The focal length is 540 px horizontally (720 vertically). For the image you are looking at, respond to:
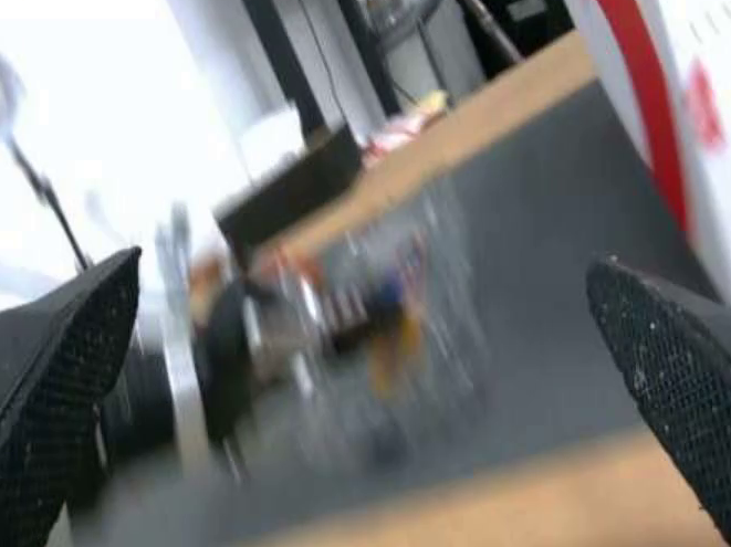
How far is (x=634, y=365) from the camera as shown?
0.110 meters

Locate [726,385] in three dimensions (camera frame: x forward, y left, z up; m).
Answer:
(0.087, -0.054, -0.013)

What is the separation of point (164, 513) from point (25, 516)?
34.0 centimetres

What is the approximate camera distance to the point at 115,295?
0.338 ft

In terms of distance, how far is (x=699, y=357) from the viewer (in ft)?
0.302

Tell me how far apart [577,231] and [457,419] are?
0.137 meters

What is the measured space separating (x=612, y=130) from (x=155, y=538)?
413 mm

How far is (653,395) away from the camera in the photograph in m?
0.105

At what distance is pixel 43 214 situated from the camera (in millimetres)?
1094

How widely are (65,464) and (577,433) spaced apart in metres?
0.206

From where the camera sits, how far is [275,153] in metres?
0.847

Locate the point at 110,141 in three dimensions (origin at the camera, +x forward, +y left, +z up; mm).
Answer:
(994, 501, 192)

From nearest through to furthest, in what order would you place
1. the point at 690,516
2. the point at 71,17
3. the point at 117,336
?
1. the point at 117,336
2. the point at 690,516
3. the point at 71,17

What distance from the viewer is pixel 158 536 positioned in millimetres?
364

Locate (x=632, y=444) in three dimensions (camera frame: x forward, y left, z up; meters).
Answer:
(0.219, -0.101, -0.049)

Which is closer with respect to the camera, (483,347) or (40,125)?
(483,347)

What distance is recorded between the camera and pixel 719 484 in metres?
0.090

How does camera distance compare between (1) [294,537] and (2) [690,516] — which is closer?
(2) [690,516]

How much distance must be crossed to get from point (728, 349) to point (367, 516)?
20.5 centimetres

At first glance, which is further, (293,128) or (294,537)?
(293,128)

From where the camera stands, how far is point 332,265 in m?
0.589

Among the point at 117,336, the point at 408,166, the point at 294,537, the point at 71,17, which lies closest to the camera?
the point at 117,336

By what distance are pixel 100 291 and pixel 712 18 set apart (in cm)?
18.3
